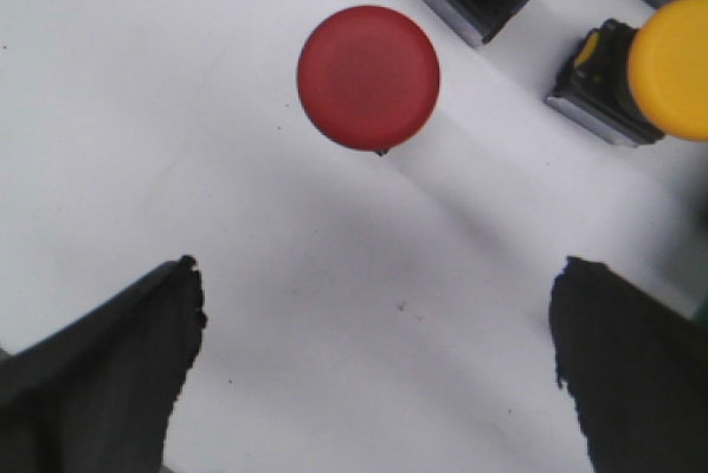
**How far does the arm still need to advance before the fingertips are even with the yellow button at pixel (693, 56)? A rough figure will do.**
6 centimetres

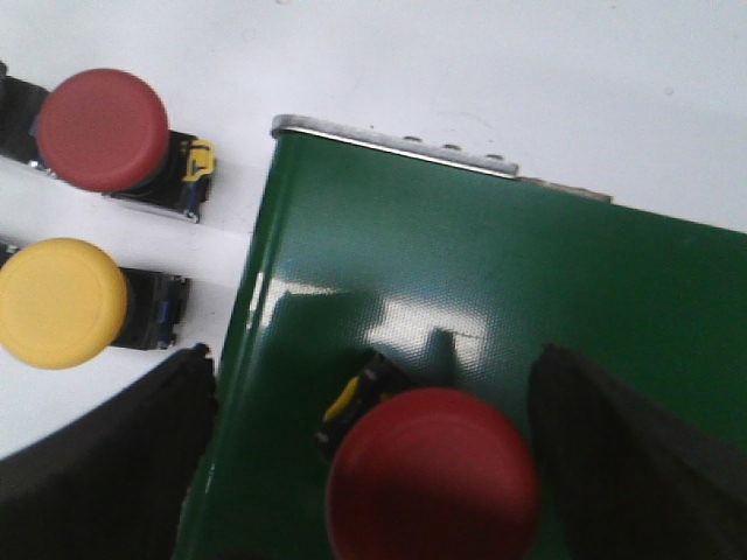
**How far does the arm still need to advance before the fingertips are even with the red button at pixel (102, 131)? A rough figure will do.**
8 centimetres

